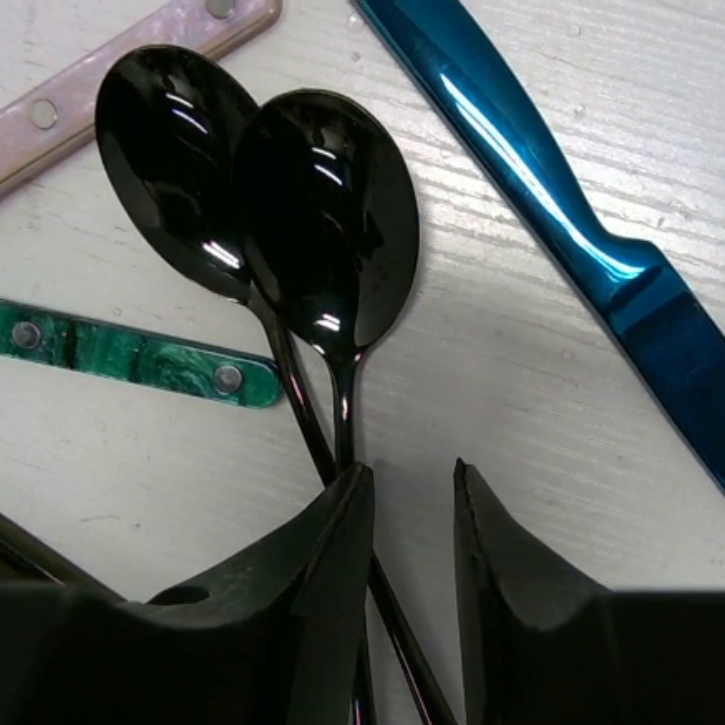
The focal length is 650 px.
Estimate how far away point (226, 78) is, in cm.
12.6
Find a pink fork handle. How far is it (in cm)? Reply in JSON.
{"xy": [75, 118], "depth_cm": 14.0}
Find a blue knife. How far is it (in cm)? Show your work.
Pixel: (606, 249)
Edge pixels: (589, 306), (661, 252)
Size in pixels = √((661 − 589)² + (306 − 252)²) = 90 px
True size ≈ 1.9 cm
Distance from the camera = focal length × true size ÷ size in pixels = 650 × 1.9 ÷ 90 = 13.7 cm
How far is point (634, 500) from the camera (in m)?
0.16
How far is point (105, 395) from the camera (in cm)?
15.9
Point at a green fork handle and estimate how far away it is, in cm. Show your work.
Pixel: (92, 340)
Edge pixels: (88, 372), (99, 322)
Size in pixels = √((99 − 88)² + (372 − 322)²) = 51 px
True size ≈ 1.2 cm
Distance from the camera = focal length × true size ÷ size in pixels = 650 × 1.2 ÷ 51 = 15.3 cm
